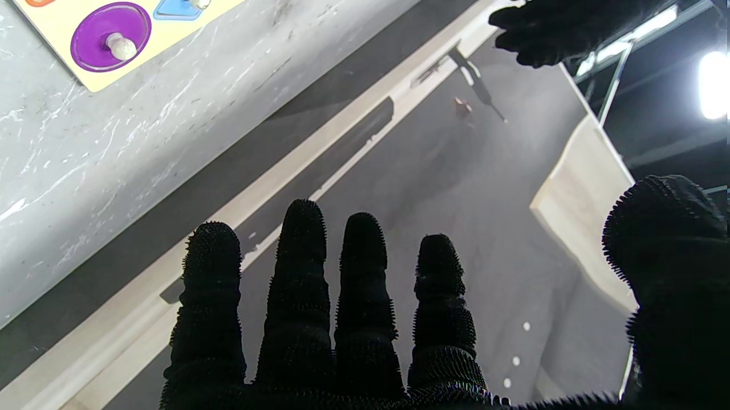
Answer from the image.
Now determine: pixel column 544, row 378 or pixel column 315, row 170, which is farther from the camera? Pixel column 544, row 378
Now determine: pixel column 121, row 250 or pixel column 587, row 110, which is farther from the camera? Pixel column 587, row 110
Now determine: pixel column 424, row 368 or pixel column 302, row 56, which is farther from the camera? Pixel column 302, row 56
